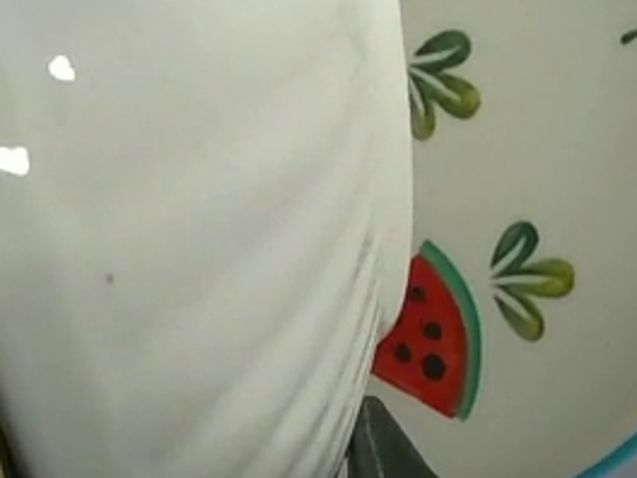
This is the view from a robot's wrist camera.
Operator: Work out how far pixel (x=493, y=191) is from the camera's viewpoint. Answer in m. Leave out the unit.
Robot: 0.183
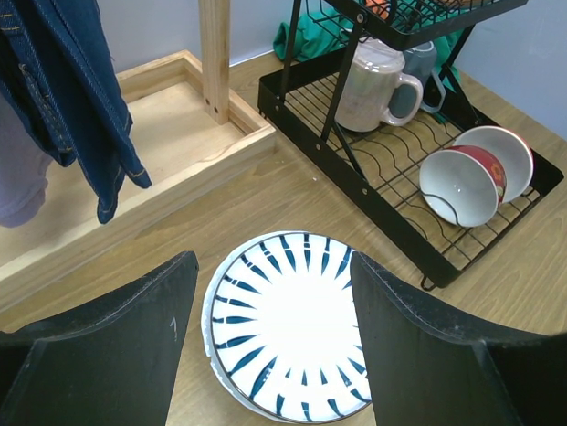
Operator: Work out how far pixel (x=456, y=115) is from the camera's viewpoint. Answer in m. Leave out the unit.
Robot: 0.614
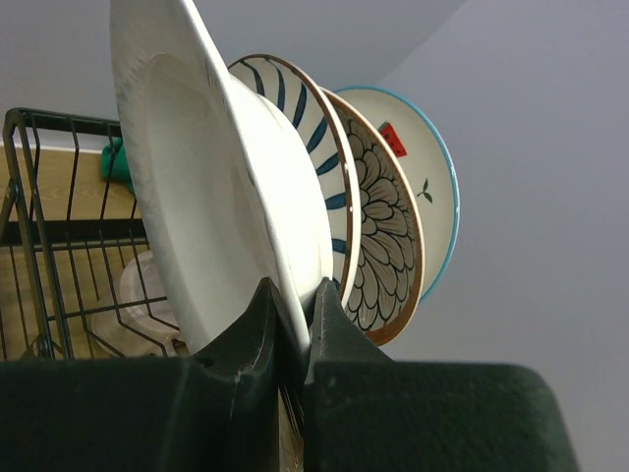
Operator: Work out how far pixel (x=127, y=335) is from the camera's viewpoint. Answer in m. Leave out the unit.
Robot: 0.376
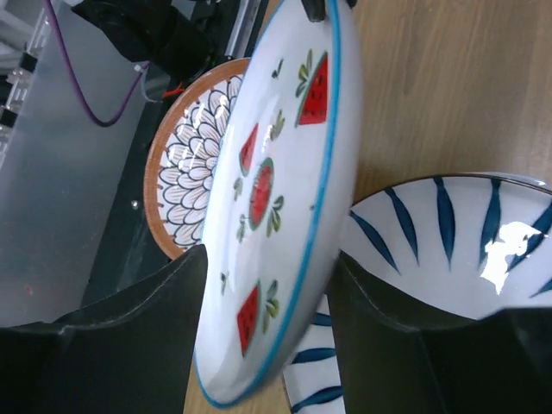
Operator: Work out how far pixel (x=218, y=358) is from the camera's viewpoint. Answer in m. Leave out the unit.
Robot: 0.178
